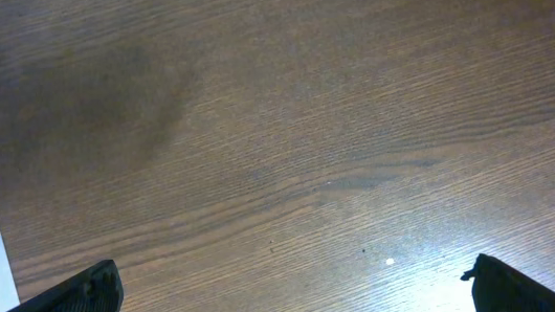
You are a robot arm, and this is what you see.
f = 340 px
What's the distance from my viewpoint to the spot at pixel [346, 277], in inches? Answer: That's 10.1 in.
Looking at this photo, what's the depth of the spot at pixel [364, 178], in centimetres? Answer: Roughly 26.6 cm from the viewpoint.
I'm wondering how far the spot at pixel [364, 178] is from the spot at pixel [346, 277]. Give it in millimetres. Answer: I get 78 mm.
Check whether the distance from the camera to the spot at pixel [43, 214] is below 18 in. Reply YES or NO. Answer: YES
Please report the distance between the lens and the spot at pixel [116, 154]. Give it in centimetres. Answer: It's about 26.2 cm away.
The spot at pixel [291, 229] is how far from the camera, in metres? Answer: It's about 0.260 m away.
